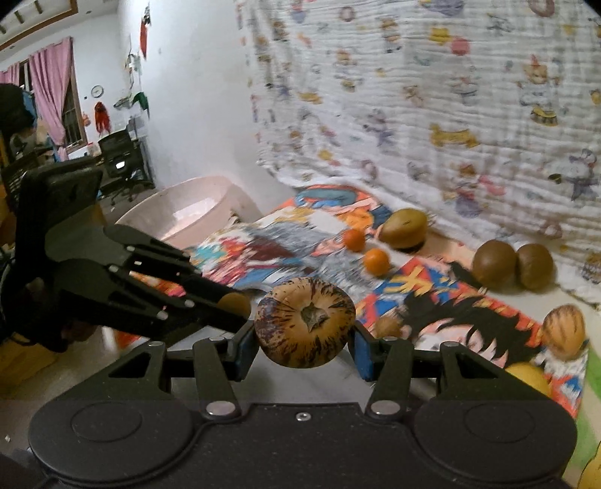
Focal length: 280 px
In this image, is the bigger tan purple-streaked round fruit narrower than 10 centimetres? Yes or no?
Yes
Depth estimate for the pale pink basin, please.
About 122.4 centimetres
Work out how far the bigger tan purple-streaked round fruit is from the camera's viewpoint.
About 12.2 centimetres
